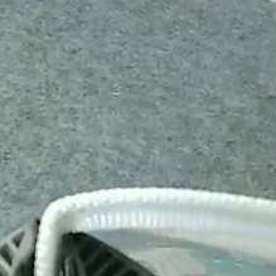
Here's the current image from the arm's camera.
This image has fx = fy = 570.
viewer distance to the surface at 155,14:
15.3 inches
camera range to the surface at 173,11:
15.5 inches
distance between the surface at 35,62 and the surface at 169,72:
3.3 inches
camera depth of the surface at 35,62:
14.1 inches
